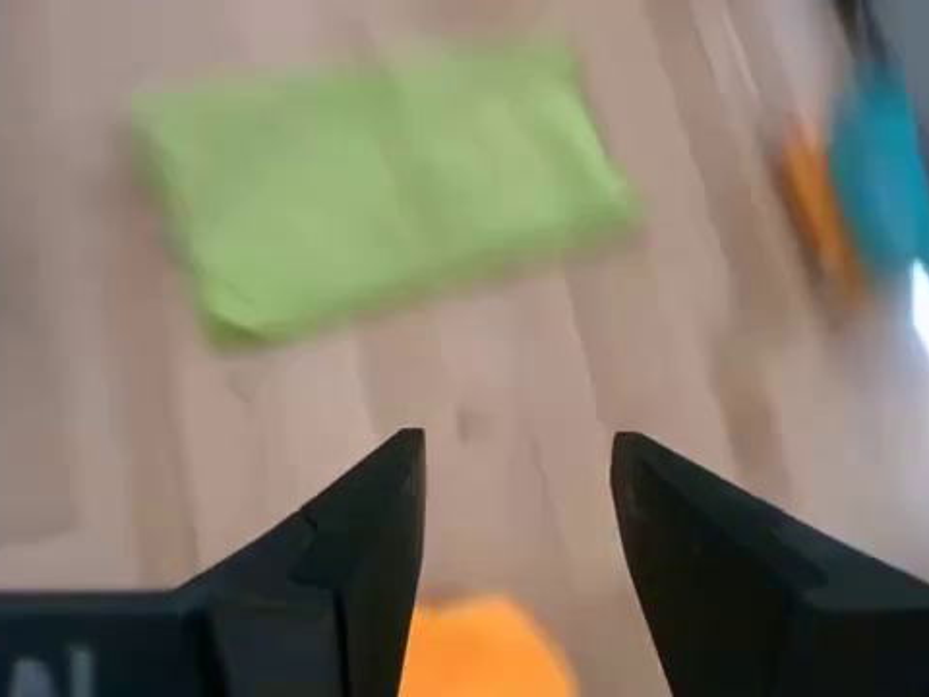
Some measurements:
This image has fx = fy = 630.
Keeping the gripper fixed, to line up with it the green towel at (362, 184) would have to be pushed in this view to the right.
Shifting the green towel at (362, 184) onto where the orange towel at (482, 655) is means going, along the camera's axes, 2.9 inches right, 9.9 inches down and 3.5 inches back.
